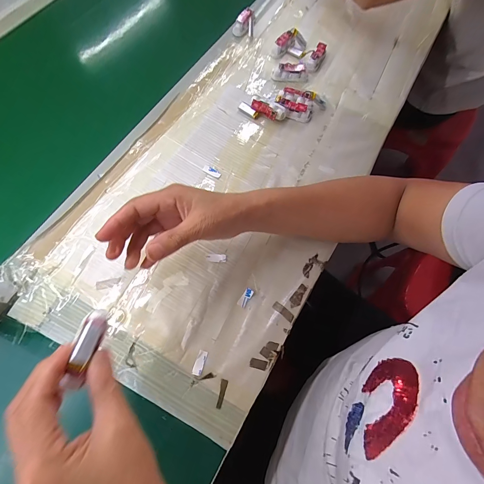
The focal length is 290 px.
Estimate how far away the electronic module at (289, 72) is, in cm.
49.5
